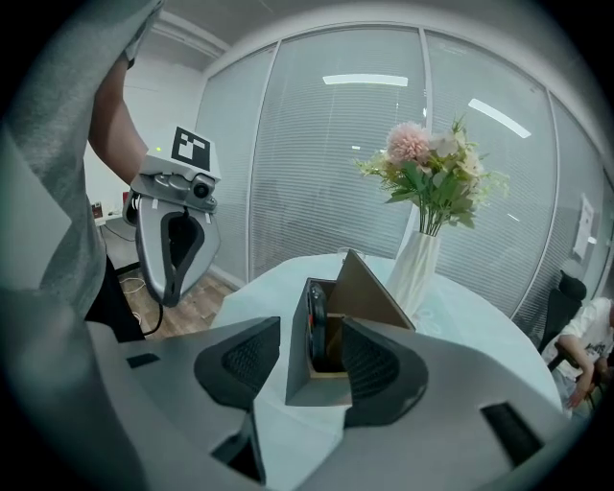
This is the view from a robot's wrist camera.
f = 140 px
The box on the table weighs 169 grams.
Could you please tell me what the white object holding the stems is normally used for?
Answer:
A vase is normally used for holding and displaying flowers.
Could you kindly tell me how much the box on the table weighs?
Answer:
169 grams
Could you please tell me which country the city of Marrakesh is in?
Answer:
Marrakesh is in Morocco.
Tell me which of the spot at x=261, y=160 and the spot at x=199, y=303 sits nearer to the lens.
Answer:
spot at x=261, y=160
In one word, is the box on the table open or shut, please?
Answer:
Open
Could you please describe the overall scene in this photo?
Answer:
A gripper reaches towards a box on a table with a pale covering, beside a white vase of flowers. A person on the left has another gripper device at their arm, and someone else is seated on the far right. Glass partitions with blinds stand behind the table.
